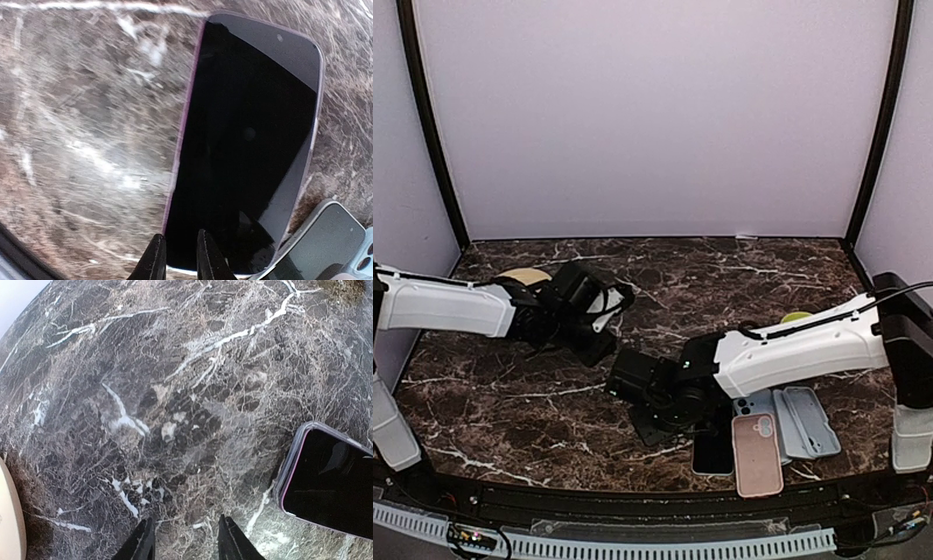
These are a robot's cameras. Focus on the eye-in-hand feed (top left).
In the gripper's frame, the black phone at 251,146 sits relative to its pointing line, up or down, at 3.7 centimetres up.
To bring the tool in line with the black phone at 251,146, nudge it right.
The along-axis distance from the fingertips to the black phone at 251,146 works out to 3.5 centimetres.
